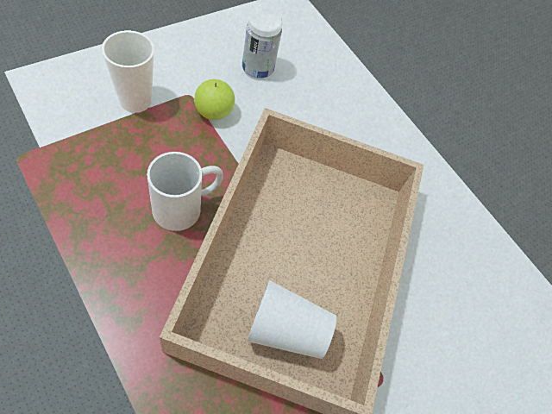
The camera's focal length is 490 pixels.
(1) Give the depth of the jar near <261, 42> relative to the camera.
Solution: roughly 32.1 in
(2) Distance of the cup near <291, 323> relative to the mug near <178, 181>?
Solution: roughly 10.9 in
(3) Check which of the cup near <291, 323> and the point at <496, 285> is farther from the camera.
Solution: the point at <496, 285>
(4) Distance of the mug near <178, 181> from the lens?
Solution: roughly 28.9 in
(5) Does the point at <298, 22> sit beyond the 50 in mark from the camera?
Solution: no
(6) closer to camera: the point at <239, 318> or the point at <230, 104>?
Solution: the point at <239, 318>
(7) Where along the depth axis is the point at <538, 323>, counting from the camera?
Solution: roughly 29.1 in
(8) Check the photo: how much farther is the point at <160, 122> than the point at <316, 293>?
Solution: roughly 4.3 in
